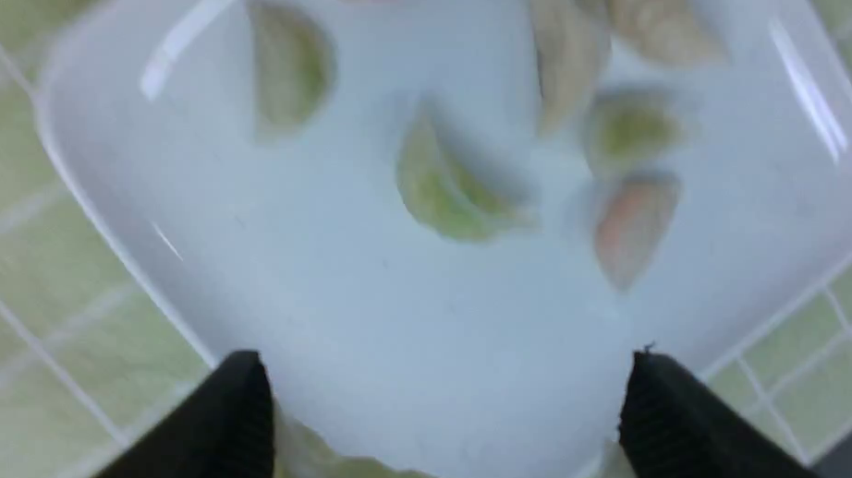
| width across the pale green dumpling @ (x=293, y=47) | 2.5 cm. |
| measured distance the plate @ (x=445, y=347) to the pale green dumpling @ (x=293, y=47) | 11.4 cm. |
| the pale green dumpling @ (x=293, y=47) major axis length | 3.9 cm. |
